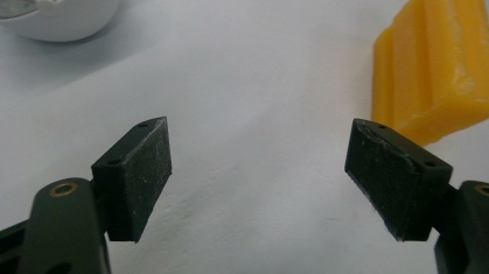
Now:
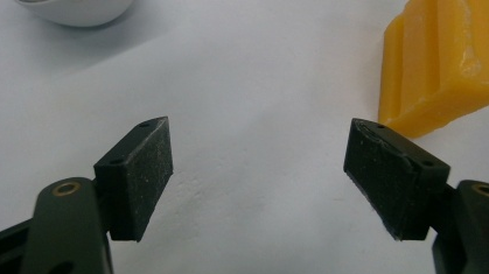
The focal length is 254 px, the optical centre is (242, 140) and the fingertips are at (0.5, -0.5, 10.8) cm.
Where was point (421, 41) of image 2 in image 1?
[411, 55]
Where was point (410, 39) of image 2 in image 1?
[400, 53]
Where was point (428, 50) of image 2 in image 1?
[419, 65]
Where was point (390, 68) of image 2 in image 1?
[381, 81]
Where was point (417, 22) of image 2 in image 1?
[406, 36]
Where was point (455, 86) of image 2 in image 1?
[449, 103]
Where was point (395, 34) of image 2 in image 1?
[384, 47]
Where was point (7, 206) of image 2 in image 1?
out of view
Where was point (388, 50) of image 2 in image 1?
[378, 63]
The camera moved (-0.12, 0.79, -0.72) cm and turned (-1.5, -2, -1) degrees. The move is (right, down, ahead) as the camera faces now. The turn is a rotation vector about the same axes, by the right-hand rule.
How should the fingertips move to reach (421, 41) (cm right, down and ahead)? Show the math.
Match in image 1: (411, 55)
Lens distortion: small
Corrected for the turn = (411, 55) rotated by (1.5, 2, 1) degrees = (427, 48)
Parallax in y = 48 − 41 = 7 px, too small to triangulate
Depth ≈ 16.4 cm
Right of the camera = (x − centre x) × depth / focal length = (421 − 242) × 16.4 / 254 = 11.6 cm
Down from the camera = (y − centre y) × depth / focal length = (41 − 140) × 16.4 / 254 = -6.4 cm
Offset = (right, down, depth) − fingertips = (11.6, -6.4, 16.4) − (0.5, -0.5, 10.8) = (11.1, -5.9, 5.6) cm
Between the fingers? no
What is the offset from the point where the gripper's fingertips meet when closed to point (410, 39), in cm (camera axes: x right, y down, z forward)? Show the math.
Match in image 1: (400, 53)
Lens distortion: small
Corrected for the turn = (400, 53) rotated by (1.5, 2, 1) degrees = (416, 46)
Parallax in y = 46 − 39 = 7 px, too small to triangulate
Depth ≈ 17.8 cm
Right of the camera ≈ 11.9 cm
Down from the camera ≈ -7.2 cm
Offset = (right, down, depth) − fingertips = (11.9, -7.2, 17.8) − (0.5, -0.5, 10.8) = (11.4, -6.7, 7.0) cm
Between the fingers? no
